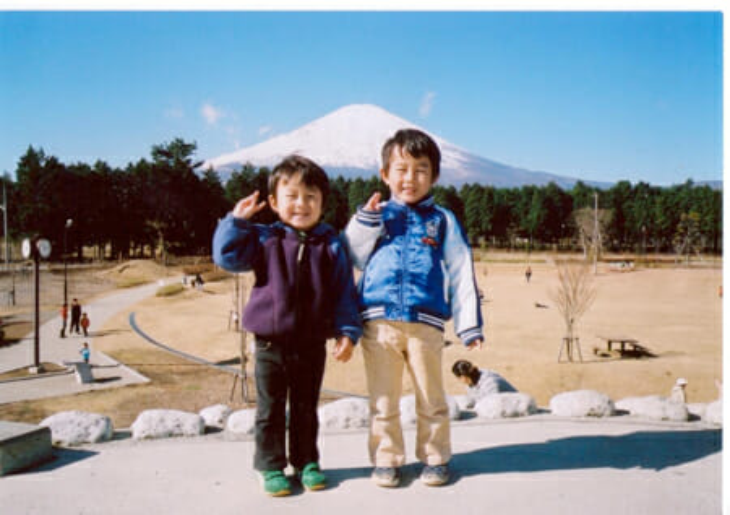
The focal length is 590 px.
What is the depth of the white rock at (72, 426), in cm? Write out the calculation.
Opposite edges: (41, 425), (111, 419)
Actual size ~ 36.8 cm
Size in the image = sqrt((111 - 41)**2 + (425 - 419)**2) = 70 px
Distance = focal length * actual size / size in the image = 590 * 36.8 / 70 = 310.2 cm
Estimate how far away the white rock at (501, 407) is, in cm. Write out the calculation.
Opposite edges: (474, 407), (535, 403)
Actual size ~ 38.6 cm
Size in the image = sqrt((535 - 474)**2 + (407 - 403)**2) = 61 px
Distance = focal length * actual size / size in the image = 590 * 38.6 / 61 = 373.3 cm
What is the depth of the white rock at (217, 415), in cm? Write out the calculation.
Opposite edges: (198, 411), (231, 411)
Actual size ~ 20.2 cm
Size in the image = 231 - 198 = 33 px
Distance = focal length * actual size / size in the image = 590 * 20.2 / 33 = 361.2 cm
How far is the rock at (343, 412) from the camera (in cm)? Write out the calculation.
Opposite edges: (318, 416), (368, 412)
Actual size ~ 29.5 cm
Size in the image = sqrt((368 - 318)**2 + (416 - 412)**2) = 50 px
Distance = focal length * actual size / size in the image = 590 * 29.5 / 50 = 348.1 cm
